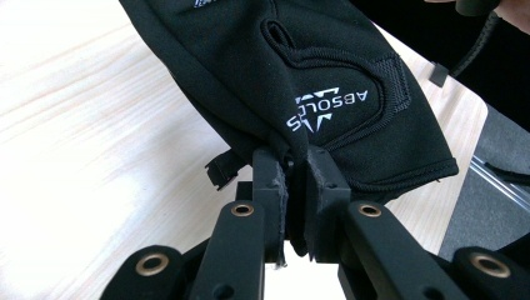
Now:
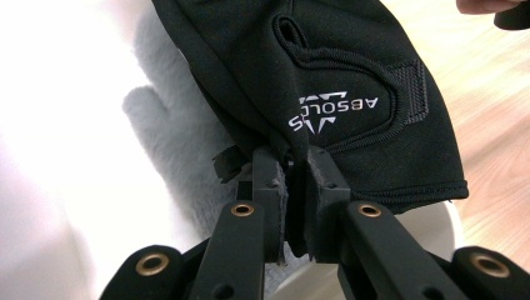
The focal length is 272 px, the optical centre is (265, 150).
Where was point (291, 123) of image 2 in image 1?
moved
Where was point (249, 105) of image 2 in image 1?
moved
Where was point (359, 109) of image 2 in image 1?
moved
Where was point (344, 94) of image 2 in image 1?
moved
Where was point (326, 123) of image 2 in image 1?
moved
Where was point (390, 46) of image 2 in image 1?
moved
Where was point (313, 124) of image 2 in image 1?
moved
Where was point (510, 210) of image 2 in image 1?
out of view
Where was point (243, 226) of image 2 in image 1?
on the gripper
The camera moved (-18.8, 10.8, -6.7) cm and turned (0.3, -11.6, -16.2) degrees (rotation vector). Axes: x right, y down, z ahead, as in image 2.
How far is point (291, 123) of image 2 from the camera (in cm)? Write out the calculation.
In image 1: it moved, so can't triangulate
Depth: about 8.7 cm
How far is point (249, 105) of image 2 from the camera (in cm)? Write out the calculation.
In image 1: it moved, so can't triangulate
Depth: about 9.2 cm
